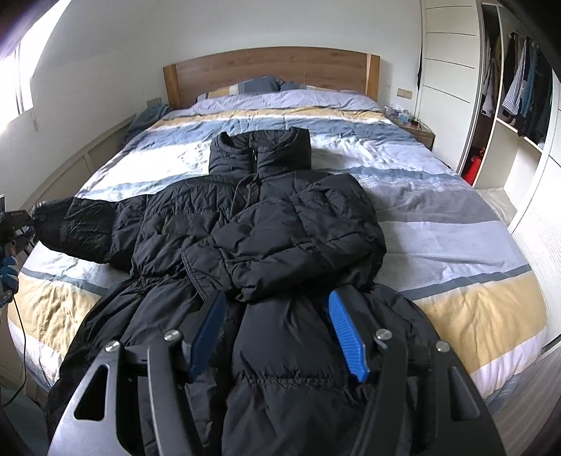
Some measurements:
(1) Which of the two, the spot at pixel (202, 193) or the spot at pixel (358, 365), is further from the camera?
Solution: The spot at pixel (202, 193)
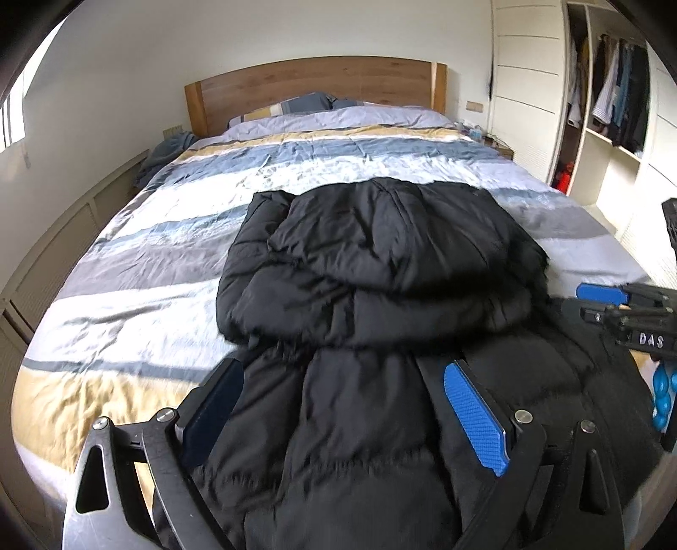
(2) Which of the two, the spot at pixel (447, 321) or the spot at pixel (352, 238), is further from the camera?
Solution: The spot at pixel (352, 238)
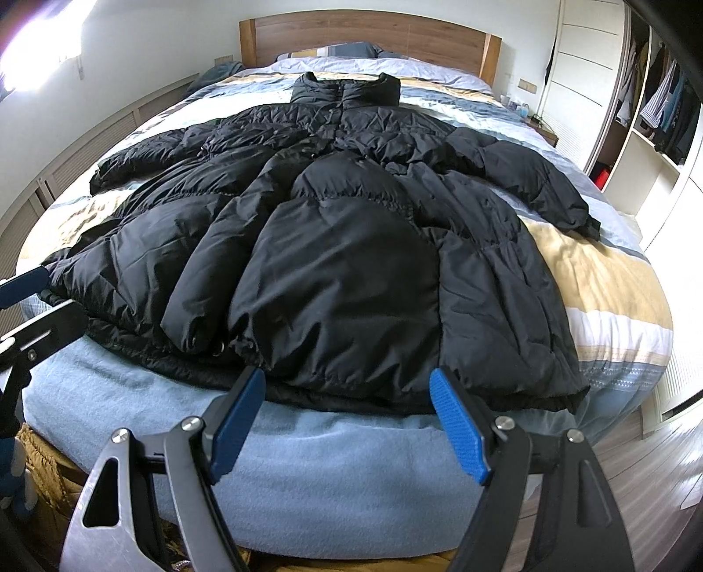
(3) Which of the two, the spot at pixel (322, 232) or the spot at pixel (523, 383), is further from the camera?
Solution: The spot at pixel (322, 232)
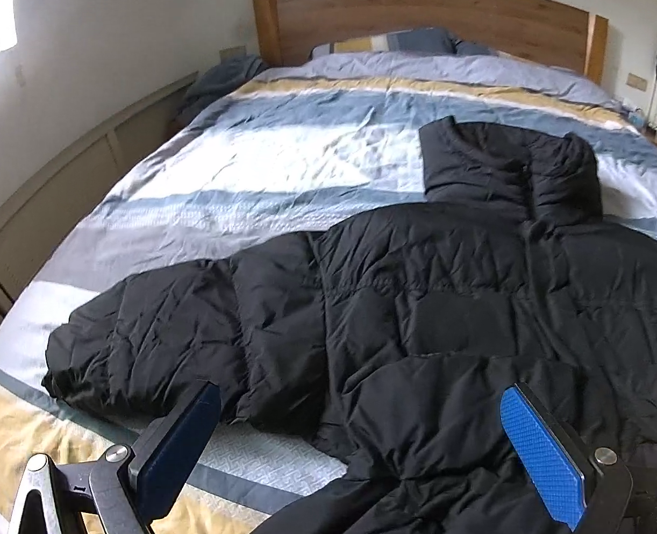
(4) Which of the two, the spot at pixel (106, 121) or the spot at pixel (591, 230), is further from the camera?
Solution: The spot at pixel (106, 121)
